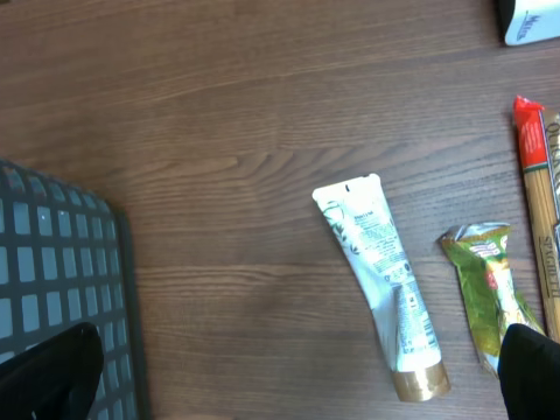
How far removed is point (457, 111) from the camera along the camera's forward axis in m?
0.382

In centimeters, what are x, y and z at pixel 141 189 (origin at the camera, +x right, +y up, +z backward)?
(-16.6, 2.5, -46.2)

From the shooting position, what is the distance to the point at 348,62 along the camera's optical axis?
0.417m

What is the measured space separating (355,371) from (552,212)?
23.7 centimetres

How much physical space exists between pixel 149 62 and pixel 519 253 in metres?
0.472

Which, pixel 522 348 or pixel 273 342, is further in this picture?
pixel 273 342

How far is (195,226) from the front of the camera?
0.440 metres

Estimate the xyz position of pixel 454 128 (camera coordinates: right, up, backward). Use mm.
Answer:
(179, 83, -381)

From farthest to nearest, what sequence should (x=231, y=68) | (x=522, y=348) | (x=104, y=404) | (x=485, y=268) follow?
(x=231, y=68)
(x=104, y=404)
(x=485, y=268)
(x=522, y=348)

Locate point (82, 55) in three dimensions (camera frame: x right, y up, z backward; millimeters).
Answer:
(-261, 204, -508)

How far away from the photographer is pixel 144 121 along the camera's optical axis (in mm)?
473

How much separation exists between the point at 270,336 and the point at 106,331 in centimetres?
16.0

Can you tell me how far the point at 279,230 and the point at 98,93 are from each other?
300 mm

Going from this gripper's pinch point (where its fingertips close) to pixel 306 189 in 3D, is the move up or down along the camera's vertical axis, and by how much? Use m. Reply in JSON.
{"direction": "up", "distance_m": 0.056}

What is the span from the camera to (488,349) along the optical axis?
1.085 ft

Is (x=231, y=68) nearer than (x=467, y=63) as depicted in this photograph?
No

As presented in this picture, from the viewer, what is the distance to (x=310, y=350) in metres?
0.393

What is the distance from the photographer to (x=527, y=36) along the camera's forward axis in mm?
359

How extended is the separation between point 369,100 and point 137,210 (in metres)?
0.298

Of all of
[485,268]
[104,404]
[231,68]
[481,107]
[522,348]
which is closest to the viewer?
[522,348]

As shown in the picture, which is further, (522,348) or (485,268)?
(485,268)

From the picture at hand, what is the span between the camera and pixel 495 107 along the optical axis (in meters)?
0.373

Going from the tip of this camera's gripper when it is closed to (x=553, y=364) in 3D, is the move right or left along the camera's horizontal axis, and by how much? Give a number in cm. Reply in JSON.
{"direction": "right", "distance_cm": 4.9}

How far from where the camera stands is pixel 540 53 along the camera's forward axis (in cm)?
36.8

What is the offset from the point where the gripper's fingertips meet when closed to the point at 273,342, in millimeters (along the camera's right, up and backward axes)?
(-9, -107, -308)

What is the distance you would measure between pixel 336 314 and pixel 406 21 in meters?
0.323

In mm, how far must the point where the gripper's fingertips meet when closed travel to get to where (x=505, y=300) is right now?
277
